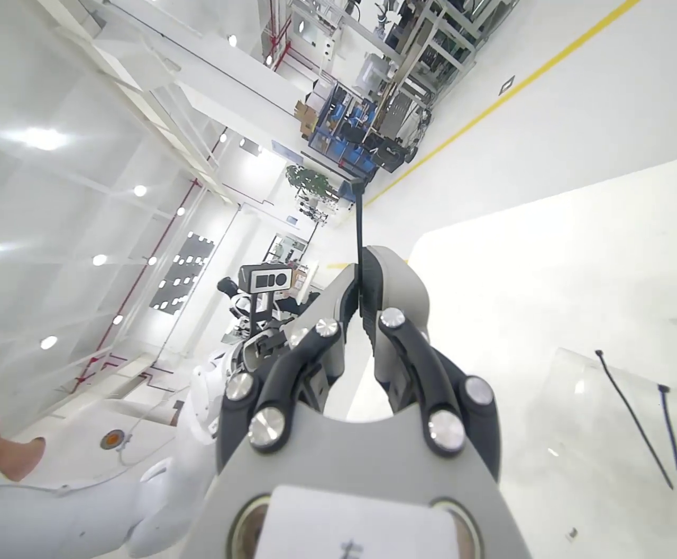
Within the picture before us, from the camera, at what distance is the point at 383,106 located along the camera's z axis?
391.7cm

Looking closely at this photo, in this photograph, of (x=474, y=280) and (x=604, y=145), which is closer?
(x=474, y=280)

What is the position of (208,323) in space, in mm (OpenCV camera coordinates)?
(-4523, 1845, 7056)

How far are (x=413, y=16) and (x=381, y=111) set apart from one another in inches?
46.65

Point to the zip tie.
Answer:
(359, 233)

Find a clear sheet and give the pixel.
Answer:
(581,380)

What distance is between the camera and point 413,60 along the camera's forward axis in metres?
3.23

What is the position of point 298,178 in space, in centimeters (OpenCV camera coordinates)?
(-154.3, -211.7, 596.9)

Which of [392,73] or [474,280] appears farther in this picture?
[392,73]

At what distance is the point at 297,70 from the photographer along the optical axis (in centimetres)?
696.6

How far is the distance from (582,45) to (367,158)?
4.02 meters

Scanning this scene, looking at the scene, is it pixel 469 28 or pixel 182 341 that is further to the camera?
pixel 182 341

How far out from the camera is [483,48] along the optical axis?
2776 millimetres

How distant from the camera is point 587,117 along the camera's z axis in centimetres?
118.5

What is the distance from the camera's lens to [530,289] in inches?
13.24

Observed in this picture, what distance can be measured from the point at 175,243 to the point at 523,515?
8781 mm

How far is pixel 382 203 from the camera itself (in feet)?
12.96

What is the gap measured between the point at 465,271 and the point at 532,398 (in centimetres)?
24.0

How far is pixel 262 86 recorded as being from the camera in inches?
190.97
